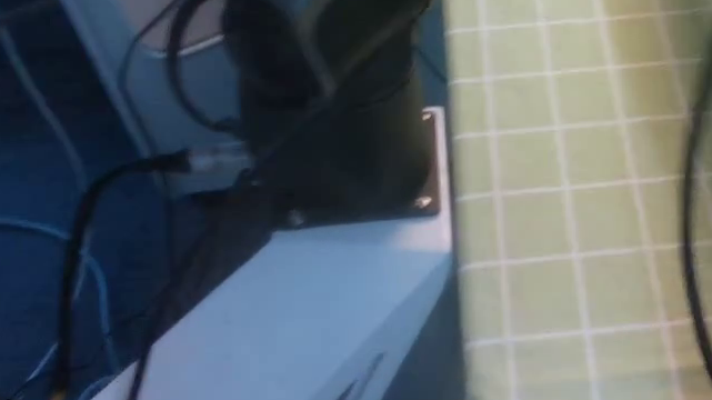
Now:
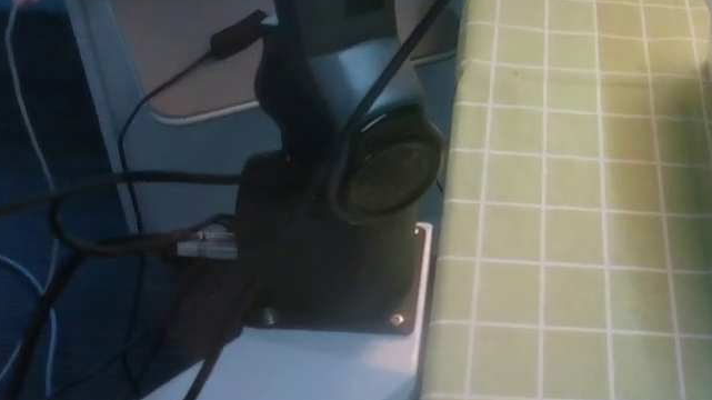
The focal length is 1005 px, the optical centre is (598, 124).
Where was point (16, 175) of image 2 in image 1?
[33, 146]
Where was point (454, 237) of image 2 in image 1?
[465, 115]
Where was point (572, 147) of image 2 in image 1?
[569, 11]
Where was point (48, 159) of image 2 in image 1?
[61, 126]
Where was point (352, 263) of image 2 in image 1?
[367, 152]
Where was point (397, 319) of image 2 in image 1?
[422, 202]
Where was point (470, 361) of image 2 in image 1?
[501, 230]
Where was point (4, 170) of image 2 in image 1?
[21, 144]
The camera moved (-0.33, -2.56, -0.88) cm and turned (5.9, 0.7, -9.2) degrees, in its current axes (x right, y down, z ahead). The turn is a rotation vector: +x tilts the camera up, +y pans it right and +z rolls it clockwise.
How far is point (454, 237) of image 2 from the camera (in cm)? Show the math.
Match in image 1: (465, 115)
Lens distortion: small
With the camera's turn undone = (465, 115) rotated by (-5.9, -0.7, 9.2) degrees = (447, 196)
Shift in y = 196 - 237 = -41 px
Pixels from centre = 196 - 124 = 72 px
Depth = (focal length * move down - pixels from centre * move ahead) / shift = (1005 * (-2.56) - 72 * (-0.88)) / (-41) = (-2572.8 - (-63.36)) / (-41) = -2509.44 / (-41) = 61.2 cm
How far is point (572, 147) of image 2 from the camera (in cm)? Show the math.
Match in image 1: (569, 11)
Lens distortion: small
With the camera's turn undone = (569, 11) rotated by (-5.9, -0.7, 9.2) degrees = (567, 110)
Shift in y = 110 - 147 = -37 px
Pixels from centre = 110 - 124 = -14 px
Depth = (focal length * move down - pixels from centre * move ahead) / shift = (1005 * (-2.56) - (-14) * (-0.88)) / (-37) = (-2572.8 - 12.32) / (-37) = -2585.12 / (-37) = 69.9 cm
